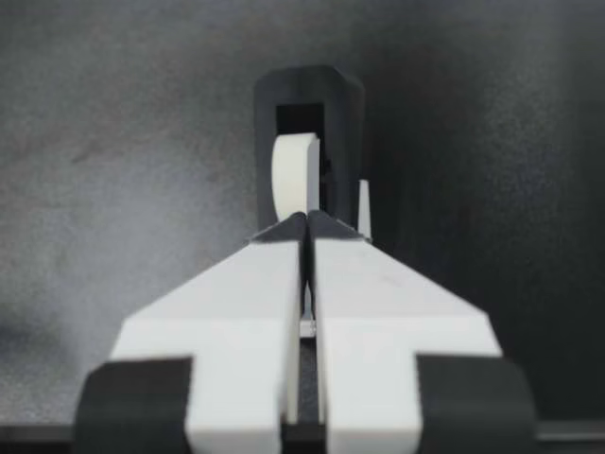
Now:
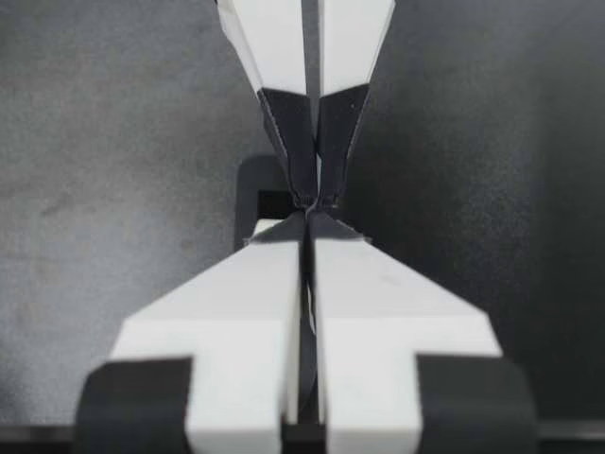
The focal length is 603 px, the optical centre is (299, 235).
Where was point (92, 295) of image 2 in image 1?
[125, 235]
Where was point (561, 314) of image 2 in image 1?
[600, 209]
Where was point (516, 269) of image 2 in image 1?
[550, 167]
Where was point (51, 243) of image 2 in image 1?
[83, 189]
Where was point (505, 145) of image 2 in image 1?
[530, 43]
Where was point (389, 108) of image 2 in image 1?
[406, 20]
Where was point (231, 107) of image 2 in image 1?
[246, 38]
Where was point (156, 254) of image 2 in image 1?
[184, 190]
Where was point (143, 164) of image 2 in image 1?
[164, 104]
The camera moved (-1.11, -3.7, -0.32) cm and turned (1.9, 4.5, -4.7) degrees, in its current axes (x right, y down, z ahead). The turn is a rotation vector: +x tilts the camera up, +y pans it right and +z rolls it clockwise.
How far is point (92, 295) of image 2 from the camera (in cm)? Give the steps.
In image 1: (125, 235)
Lens distortion: small
With the camera's turn undone = (125, 235) rotated by (-1.9, -4.5, 4.7) degrees = (72, 239)
Shift in y = 239 - 295 = -56 px
Pixels from centre = 239 - 235 = 4 px
Depth = (focal length × move down - pixels from centre × move ahead) / shift = (603 × (-3.7) - 4 × (-0.32)) / (-56) = (-2231.1 - (-1.28)) / (-56) = -2229.82 / (-56) = 39.8 cm
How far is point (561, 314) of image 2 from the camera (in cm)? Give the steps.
In image 1: (600, 209)
Lens distortion: small
With the camera's turn undone = (600, 209) rotated by (-1.9, -4.5, 4.7) degrees = (543, 252)
Shift in y = 252 - 314 = -62 px
Pixels from centre = 252 - 235 = 17 px
Depth = (focal length × move down - pixels from centre × move ahead) / shift = (603 × (-3.7) - 17 × (-0.32)) / (-62) = (-2231.1 - (-5.44)) / (-62) = -2225.66 / (-62) = 35.9 cm
